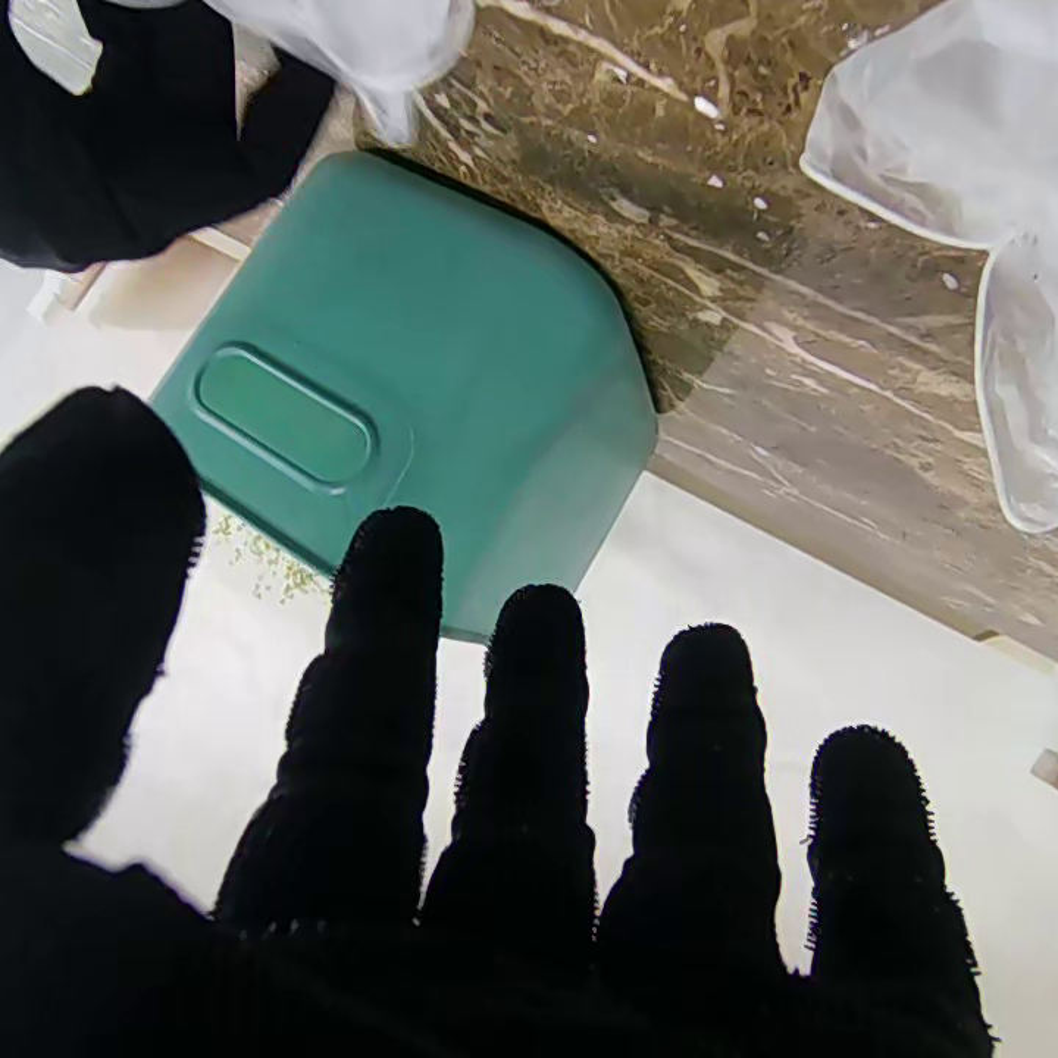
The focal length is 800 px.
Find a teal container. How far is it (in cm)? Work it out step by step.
Pixel: (404, 372)
Opposite edges: (313, 566), (541, 231)
Apparent span = √((541 - 313)² + (566 - 231)²) = 405 px
Physical span ≈ 14.3 cm
Depth = focal length · physical span / apparent span = 800 · 14.3 / 405 = 28.2 cm
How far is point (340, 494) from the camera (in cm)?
27.5
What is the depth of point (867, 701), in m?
0.546
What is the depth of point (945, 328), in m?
0.202
